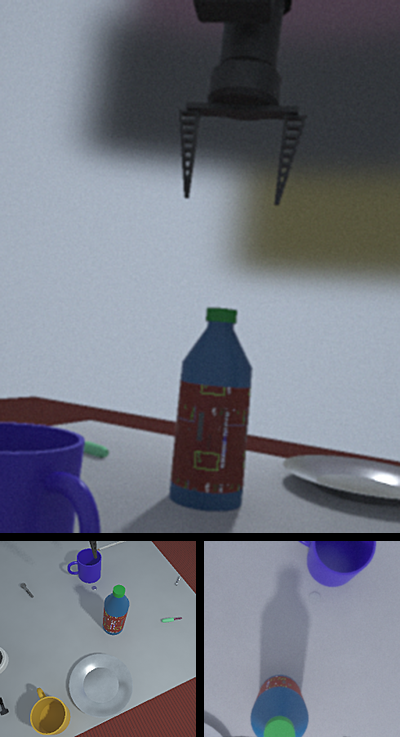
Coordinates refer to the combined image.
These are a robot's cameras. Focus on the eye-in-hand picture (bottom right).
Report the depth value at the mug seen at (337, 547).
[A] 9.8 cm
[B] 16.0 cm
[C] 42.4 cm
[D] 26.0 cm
[C]
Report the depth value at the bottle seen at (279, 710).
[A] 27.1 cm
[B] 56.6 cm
[A]
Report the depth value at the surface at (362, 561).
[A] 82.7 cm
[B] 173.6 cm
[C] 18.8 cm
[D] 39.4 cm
[D]
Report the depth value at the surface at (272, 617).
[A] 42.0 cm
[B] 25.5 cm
[A]
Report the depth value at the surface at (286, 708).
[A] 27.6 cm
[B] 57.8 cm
[A]
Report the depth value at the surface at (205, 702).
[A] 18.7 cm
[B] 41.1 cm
[B]
